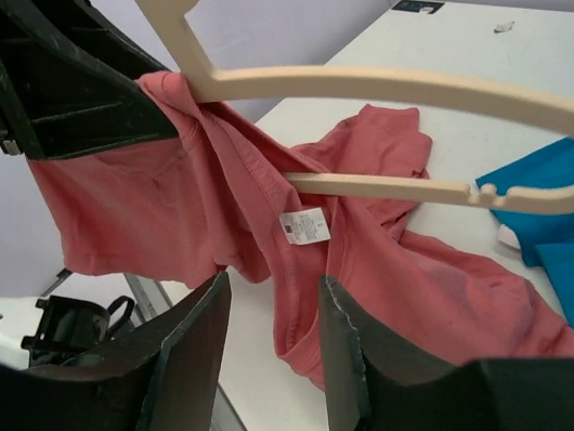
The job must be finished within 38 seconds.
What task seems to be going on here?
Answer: Putting a red garment on a hanger
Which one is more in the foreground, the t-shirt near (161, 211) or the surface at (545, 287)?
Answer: the t-shirt near (161, 211)
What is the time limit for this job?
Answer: The time limit is 38 seconds.
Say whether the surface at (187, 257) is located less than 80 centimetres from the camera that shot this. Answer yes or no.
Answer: yes
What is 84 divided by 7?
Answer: 12
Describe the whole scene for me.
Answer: A black gripper on the left holds up part of a red garment, with a beige hanger running across the view. The rest of the red fabric lies on a white surface, and some blue fabric is at the right. Two dark gripper fingers reach in from the bottom edge.
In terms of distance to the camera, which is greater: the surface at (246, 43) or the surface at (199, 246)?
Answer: the surface at (246, 43)
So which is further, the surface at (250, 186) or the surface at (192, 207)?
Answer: the surface at (192, 207)
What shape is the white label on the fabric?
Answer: Roughly rectangular
